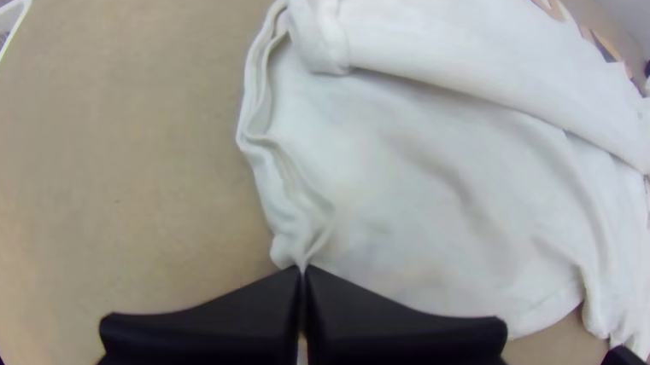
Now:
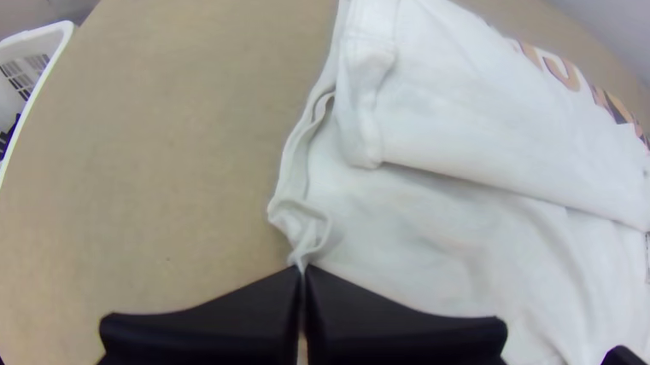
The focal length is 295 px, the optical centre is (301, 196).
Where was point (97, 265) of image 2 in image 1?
[63, 251]
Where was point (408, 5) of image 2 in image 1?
out of view
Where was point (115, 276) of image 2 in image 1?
[81, 260]
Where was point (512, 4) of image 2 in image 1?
out of view
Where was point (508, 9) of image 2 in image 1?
out of view
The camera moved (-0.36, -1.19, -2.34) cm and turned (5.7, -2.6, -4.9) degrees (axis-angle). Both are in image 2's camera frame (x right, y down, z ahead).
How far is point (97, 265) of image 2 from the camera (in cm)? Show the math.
Match in image 1: (63, 251)
Lens distortion: too large to triangulate
Depth ≈ 15.4 cm
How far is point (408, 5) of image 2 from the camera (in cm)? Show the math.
Match in image 1: out of view, so can't triangulate
Depth ≈ 16.4 cm
